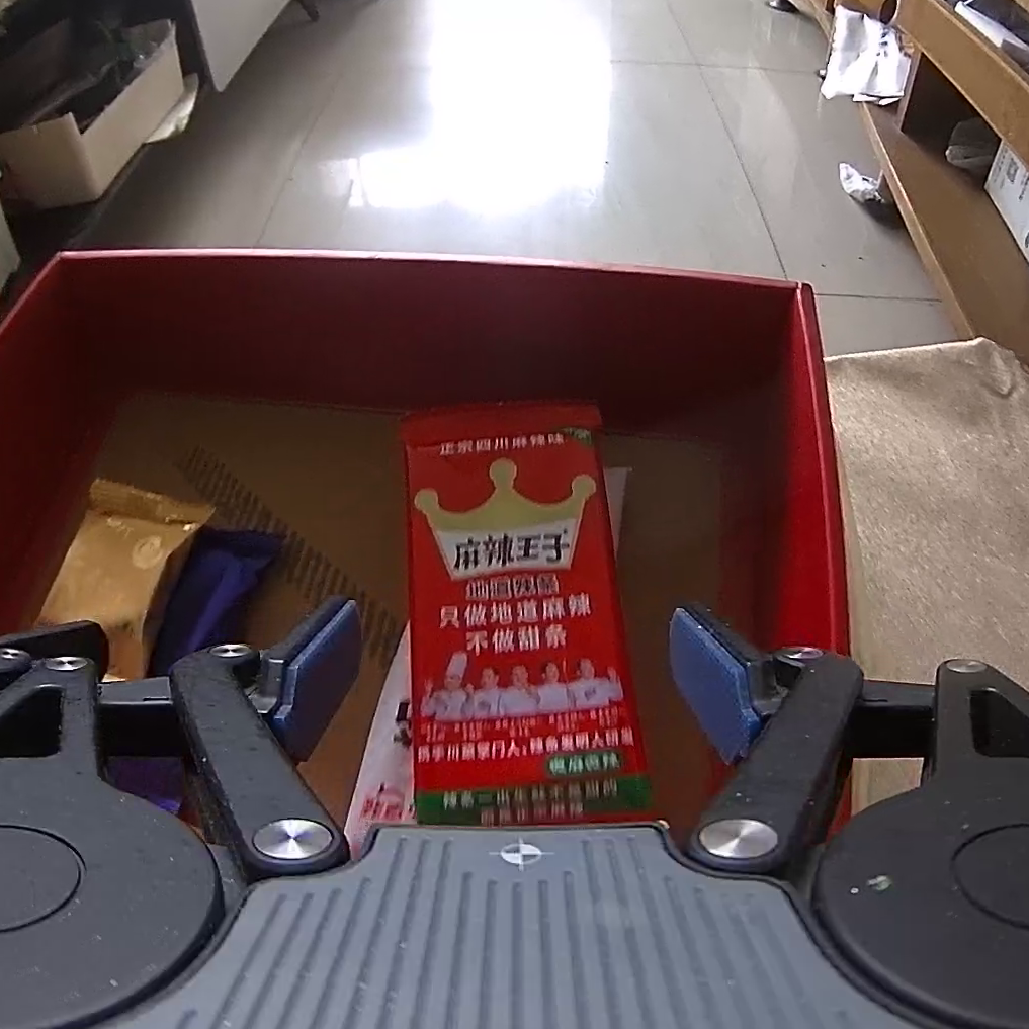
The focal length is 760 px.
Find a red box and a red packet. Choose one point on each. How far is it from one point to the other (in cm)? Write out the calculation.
Red box: at (704, 358), depth ≈ 23.8 cm
Red packet: at (524, 729), depth ≈ 17.7 cm
Offset across the image ≈ 11.4 cm
Depth offset = 23.8 − 17.7 = 6.1 cm
Distance = √(offset across the image² + depth offset²) = √(11.4² + 6.1²) = 12.9 cm
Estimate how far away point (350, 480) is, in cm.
26.1
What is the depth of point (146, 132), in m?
0.72
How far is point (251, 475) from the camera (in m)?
0.26
